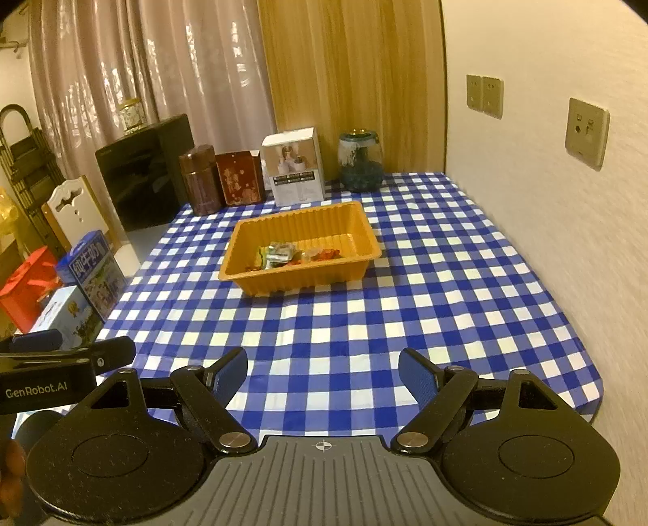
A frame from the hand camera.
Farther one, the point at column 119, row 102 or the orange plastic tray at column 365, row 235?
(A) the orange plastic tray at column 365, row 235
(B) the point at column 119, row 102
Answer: (B) the point at column 119, row 102
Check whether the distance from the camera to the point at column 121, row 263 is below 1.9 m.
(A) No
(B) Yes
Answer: (B) Yes
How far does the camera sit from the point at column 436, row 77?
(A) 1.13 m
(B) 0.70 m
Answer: (B) 0.70 m
